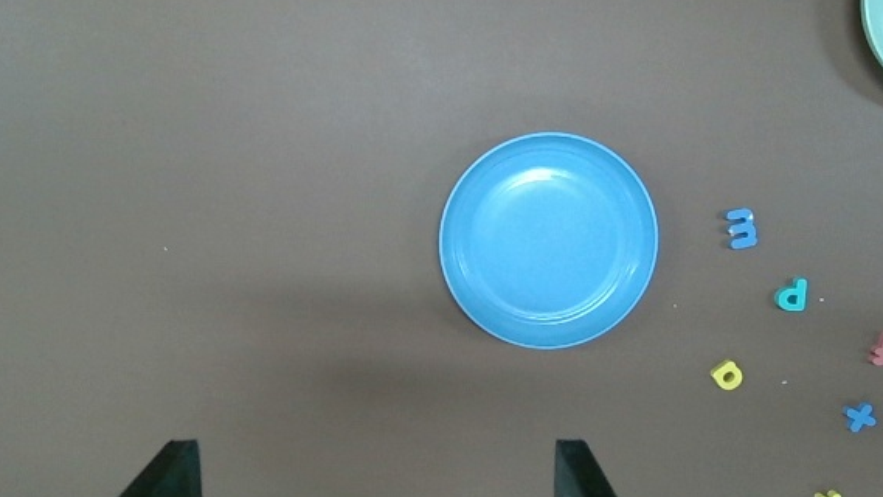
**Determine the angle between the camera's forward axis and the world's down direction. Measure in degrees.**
8°

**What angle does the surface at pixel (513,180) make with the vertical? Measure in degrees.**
83°

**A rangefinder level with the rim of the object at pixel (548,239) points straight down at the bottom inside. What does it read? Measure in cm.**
1.7 cm

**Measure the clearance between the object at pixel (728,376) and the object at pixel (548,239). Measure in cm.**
10.7 cm

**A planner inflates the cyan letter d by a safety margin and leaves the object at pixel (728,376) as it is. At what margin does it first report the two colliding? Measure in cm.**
6.8 cm

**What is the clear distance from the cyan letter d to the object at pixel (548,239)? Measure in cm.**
12.6 cm

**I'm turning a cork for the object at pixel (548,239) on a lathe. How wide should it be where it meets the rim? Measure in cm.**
18.6 cm

